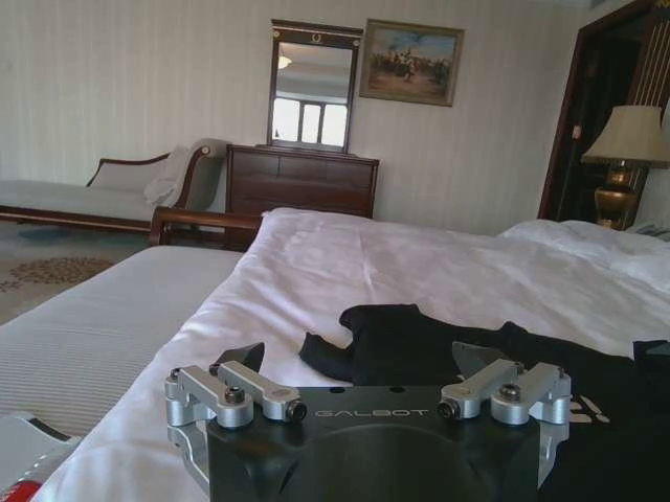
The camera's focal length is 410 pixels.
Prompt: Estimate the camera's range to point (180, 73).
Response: 11.3 ft

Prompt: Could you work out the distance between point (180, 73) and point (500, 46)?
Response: 8.8 ft

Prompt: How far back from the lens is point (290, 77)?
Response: 11.2 ft

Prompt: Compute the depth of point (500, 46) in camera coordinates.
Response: 11.2 ft

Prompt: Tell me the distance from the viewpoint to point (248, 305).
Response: 2.2 ft

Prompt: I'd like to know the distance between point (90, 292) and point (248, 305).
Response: 2.2 ft

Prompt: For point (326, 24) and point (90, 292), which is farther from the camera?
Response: point (326, 24)

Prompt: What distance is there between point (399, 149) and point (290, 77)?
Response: 3.6 ft

